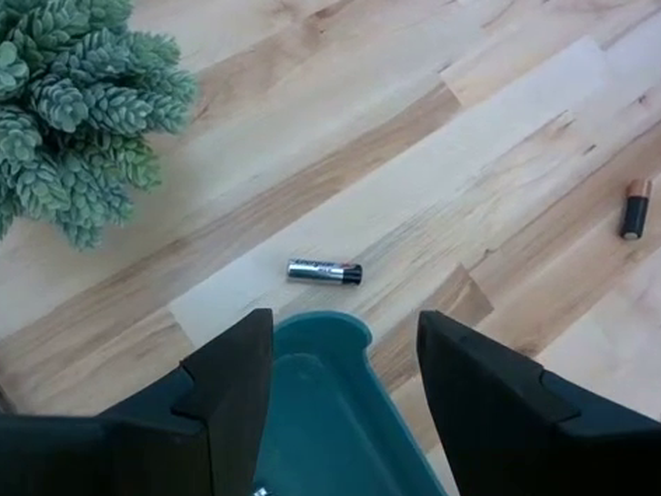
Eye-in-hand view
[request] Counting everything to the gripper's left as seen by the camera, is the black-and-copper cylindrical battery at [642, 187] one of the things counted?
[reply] no
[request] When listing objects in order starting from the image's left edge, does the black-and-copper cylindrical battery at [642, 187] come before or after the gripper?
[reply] after
